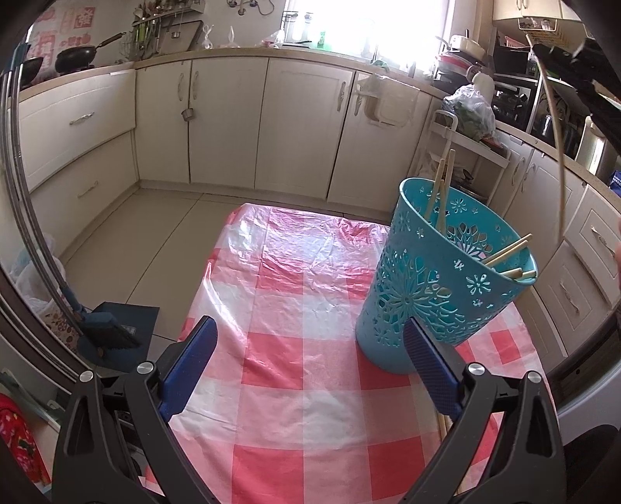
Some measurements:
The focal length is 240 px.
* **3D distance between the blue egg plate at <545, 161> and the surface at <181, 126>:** no blue egg plate in this image
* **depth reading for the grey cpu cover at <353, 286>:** no grey cpu cover in this image
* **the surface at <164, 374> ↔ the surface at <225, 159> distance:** 119.3 cm
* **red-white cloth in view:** yes
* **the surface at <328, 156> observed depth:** 106.6 cm
